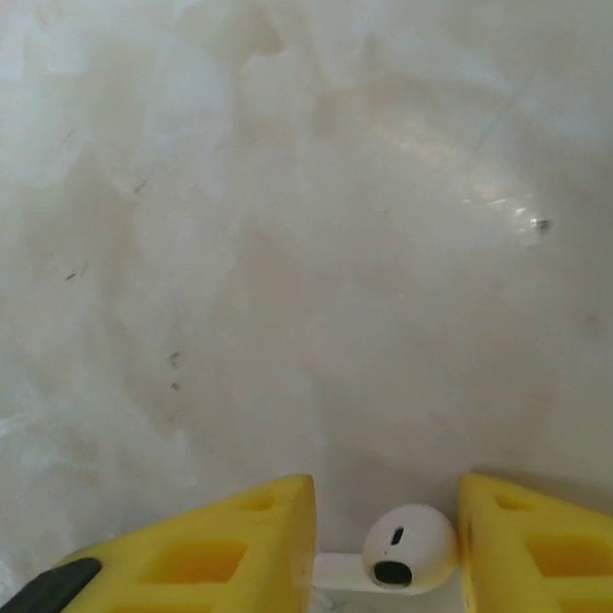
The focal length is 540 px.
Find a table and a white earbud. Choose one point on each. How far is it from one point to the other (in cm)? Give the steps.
Table: pixel (354, 237), depth ≈ 9.6 cm
White earbud: pixel (407, 547), depth ≈ 8.5 cm
Offset in the image plane ≈ 5.1 cm
Depth offset = 9.6 − 8.5 = 1.1 cm
Total distance = √(offset in the image plane² + depth offset²) = √(5.1² + 1.1²) = 5.2 cm
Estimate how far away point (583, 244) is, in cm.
8.2
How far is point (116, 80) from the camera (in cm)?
11.3
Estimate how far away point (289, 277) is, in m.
0.102
